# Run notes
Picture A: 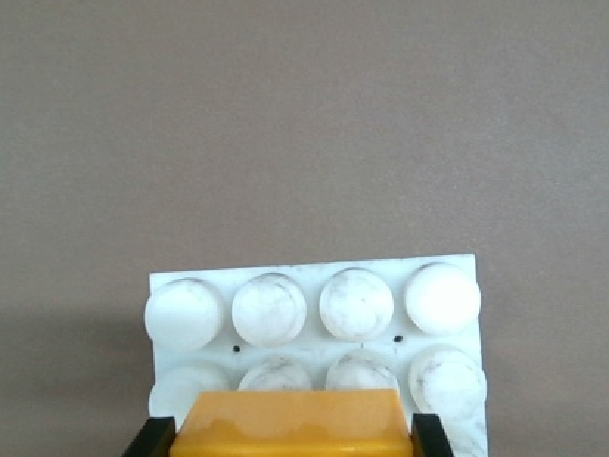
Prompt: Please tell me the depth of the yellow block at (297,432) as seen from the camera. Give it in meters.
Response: about 0.151 m

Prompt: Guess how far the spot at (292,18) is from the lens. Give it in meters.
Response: about 0.233 m

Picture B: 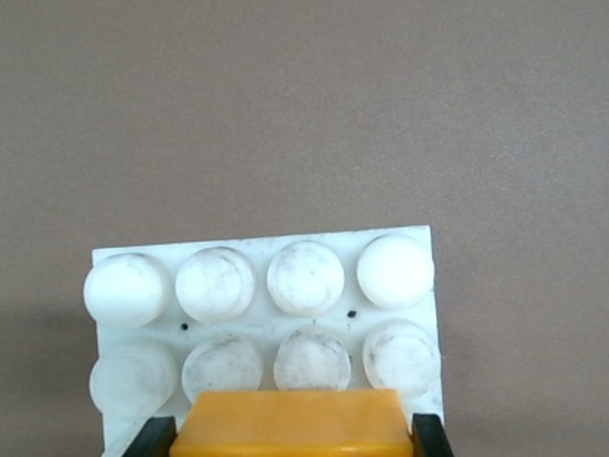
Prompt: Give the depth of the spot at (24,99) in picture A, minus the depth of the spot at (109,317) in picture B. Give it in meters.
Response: 0.037 m

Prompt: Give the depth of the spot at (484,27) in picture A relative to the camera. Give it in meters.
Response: about 0.229 m

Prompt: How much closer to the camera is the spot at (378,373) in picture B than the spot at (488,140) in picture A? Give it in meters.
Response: 0.031 m

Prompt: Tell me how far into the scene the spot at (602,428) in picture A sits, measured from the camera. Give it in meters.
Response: about 0.220 m

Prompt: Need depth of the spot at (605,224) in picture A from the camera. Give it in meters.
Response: about 0.223 m

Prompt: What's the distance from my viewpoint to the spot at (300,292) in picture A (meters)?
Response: about 0.211 m

